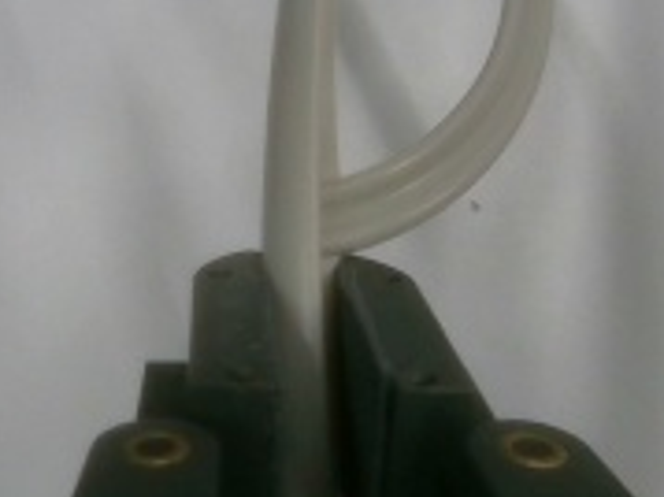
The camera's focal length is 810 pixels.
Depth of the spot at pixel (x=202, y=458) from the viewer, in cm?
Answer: around 6.1 cm
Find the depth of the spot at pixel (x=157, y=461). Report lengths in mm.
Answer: around 61 mm
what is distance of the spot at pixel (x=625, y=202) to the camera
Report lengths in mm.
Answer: around 190 mm
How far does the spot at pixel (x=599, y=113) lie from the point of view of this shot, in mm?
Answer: around 198 mm
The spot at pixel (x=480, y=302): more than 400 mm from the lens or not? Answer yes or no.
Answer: no
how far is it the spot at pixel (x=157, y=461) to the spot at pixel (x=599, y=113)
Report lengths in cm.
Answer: around 16.3 cm
